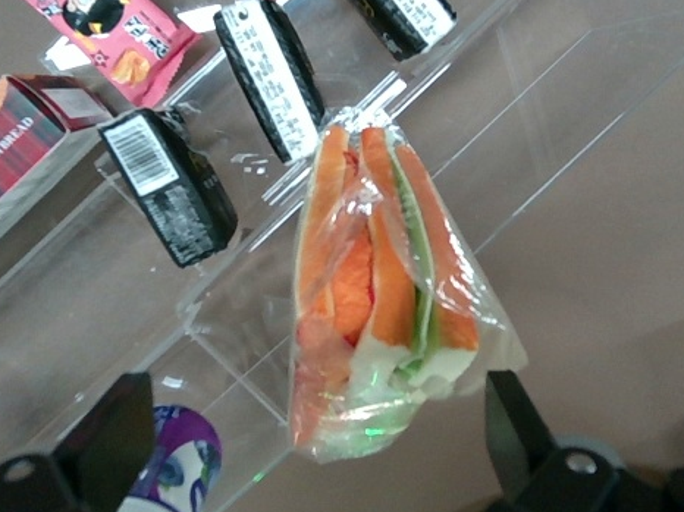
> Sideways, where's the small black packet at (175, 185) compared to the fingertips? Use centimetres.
7.3 centimetres to the left
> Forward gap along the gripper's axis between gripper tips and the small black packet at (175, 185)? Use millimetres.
103 millimetres
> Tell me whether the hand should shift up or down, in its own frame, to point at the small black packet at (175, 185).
up
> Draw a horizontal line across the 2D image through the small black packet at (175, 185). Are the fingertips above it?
no
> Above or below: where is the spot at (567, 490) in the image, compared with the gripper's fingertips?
below
